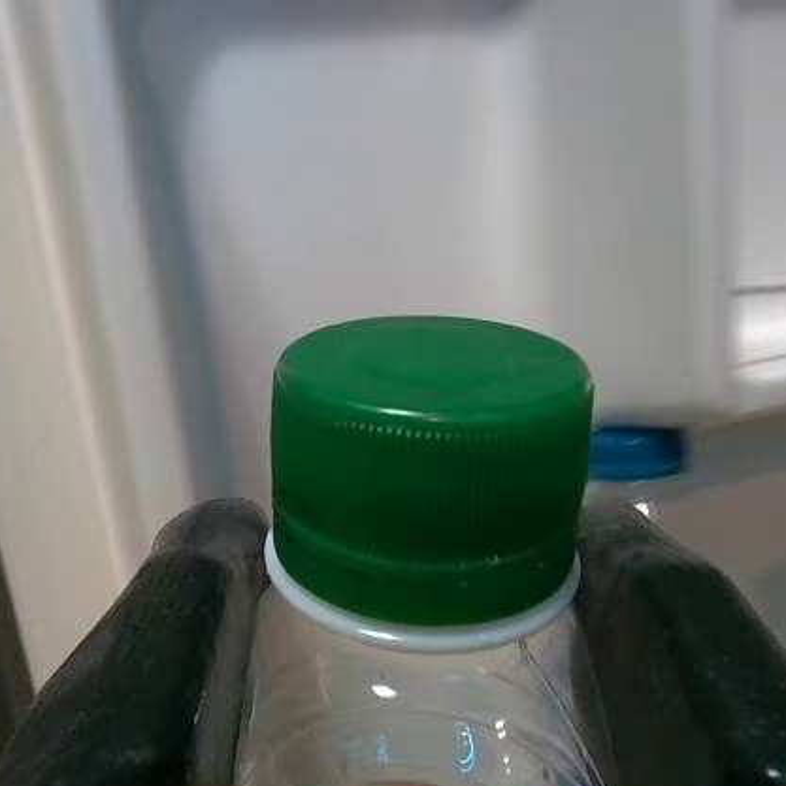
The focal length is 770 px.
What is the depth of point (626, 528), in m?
0.083
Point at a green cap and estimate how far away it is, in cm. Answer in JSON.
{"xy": [432, 434], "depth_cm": 6.1}
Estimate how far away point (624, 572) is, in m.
0.074
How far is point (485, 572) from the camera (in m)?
0.068
